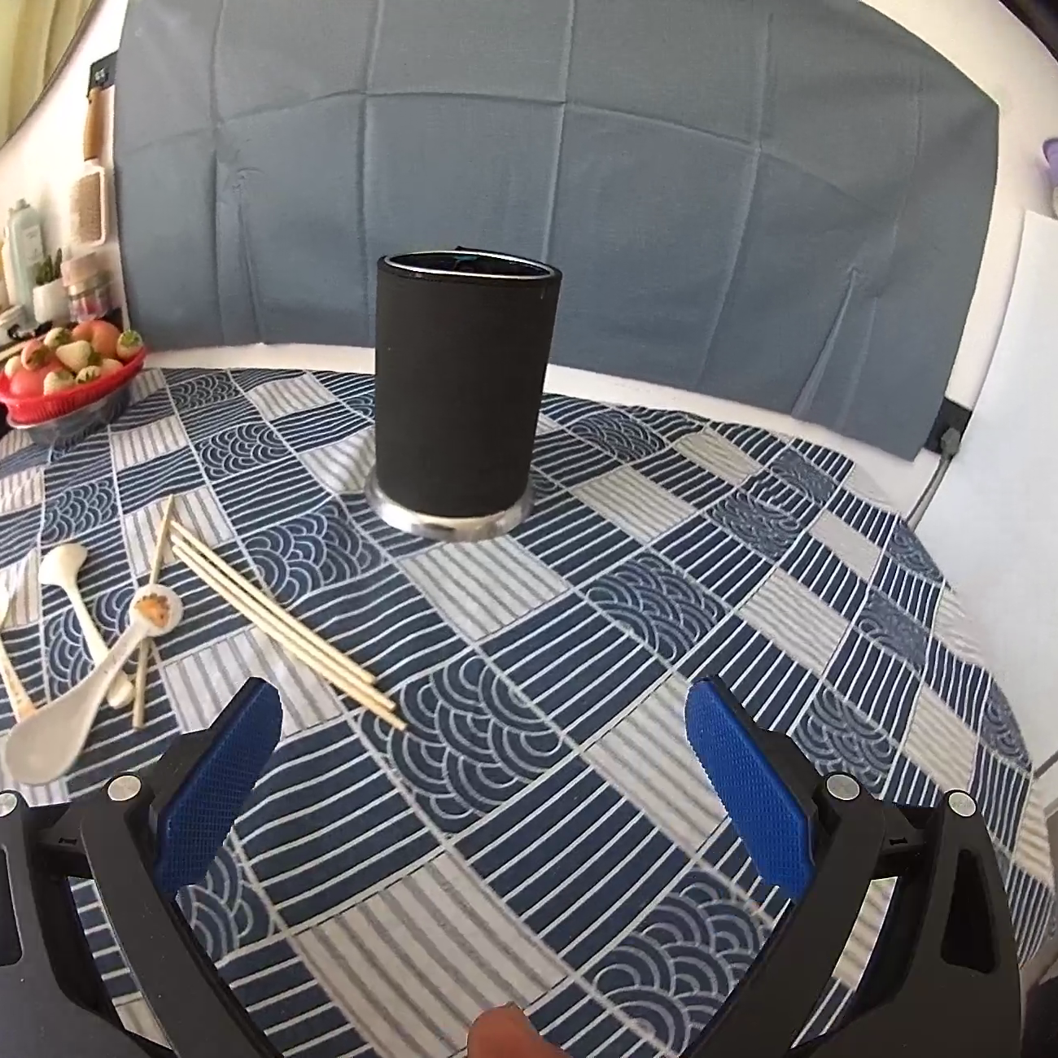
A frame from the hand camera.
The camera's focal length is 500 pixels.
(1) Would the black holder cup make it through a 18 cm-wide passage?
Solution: Yes.
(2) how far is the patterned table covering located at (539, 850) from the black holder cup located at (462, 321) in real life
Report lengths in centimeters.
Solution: I'd say 24.3 cm.
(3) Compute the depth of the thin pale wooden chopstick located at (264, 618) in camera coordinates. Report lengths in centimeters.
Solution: Its depth is about 24.6 cm.
